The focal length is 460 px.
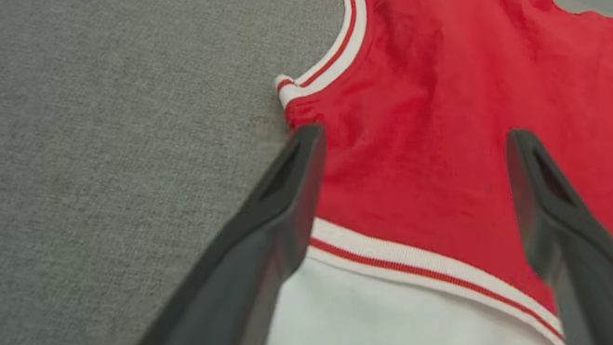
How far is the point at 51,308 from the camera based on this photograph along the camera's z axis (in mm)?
169

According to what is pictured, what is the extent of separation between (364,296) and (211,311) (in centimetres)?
11.1

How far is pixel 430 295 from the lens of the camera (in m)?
0.177

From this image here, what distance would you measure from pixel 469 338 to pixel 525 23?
240 millimetres

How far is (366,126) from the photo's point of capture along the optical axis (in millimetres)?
215

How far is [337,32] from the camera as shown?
272 millimetres

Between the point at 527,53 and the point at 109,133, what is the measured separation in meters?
0.251

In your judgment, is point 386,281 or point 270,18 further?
point 270,18

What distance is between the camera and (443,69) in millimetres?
241

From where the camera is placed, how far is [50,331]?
16.6 centimetres

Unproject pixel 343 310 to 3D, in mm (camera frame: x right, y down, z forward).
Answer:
(14, 49, 170)

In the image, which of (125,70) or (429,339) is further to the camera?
(125,70)

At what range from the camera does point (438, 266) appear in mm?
181

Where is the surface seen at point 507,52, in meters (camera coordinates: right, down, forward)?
(0.131, -0.077, 0.278)

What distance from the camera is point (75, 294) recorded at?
0.564ft

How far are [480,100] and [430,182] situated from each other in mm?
73

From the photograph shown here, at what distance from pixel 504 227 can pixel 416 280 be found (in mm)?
55

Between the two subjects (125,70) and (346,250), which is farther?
(125,70)

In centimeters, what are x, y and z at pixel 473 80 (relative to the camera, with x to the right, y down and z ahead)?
(9.5, -5.2, 24.9)

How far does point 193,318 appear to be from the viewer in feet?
0.232

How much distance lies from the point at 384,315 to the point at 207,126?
111mm
